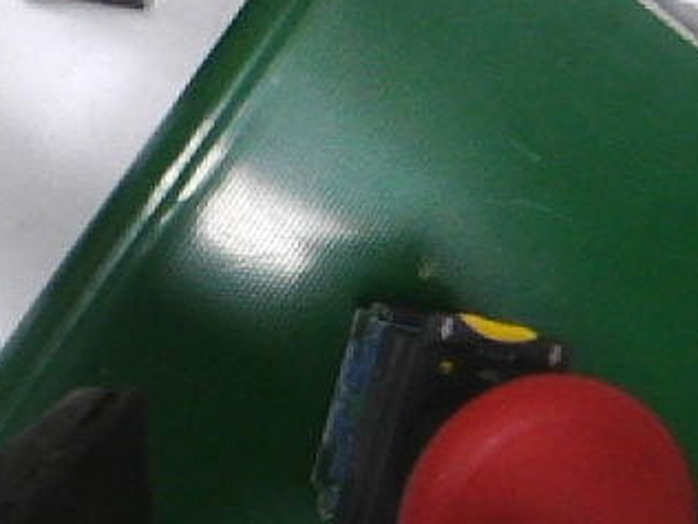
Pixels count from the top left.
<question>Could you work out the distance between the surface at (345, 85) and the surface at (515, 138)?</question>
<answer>As the crow flies, the surface at (345, 85) to the surface at (515, 138) is 0.033 m.</answer>
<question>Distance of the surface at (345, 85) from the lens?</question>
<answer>The camera is separated from the surface at (345, 85) by 0.194 m.</answer>
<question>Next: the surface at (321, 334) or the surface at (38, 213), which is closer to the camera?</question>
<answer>Of the surface at (38, 213) and the surface at (321, 334), the one nearer the lens is the surface at (321, 334).</answer>
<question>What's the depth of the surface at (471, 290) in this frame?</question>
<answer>The camera is separated from the surface at (471, 290) by 0.202 m.</answer>
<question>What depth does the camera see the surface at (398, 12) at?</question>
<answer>The distance between the lens and the surface at (398, 12) is 0.193 m.</answer>
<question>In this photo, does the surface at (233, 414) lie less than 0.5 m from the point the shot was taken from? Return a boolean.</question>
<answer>True</answer>
